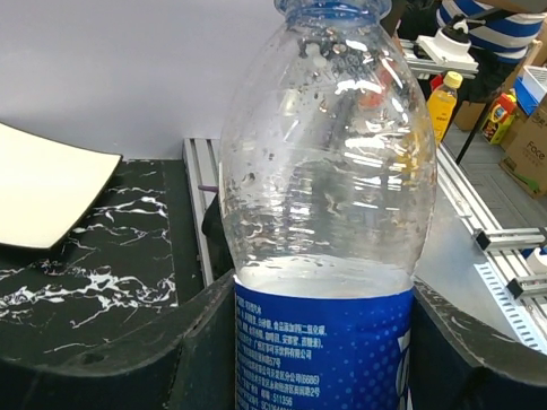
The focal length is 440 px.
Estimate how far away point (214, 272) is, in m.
0.615
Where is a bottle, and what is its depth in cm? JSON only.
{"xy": [328, 156], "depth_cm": 10.1}
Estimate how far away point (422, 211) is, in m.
0.114
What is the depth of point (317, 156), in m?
0.101
